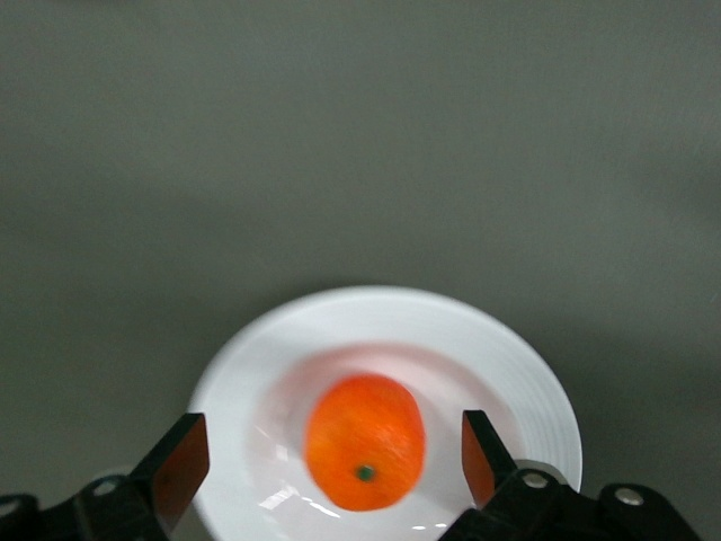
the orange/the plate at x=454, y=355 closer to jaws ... orange
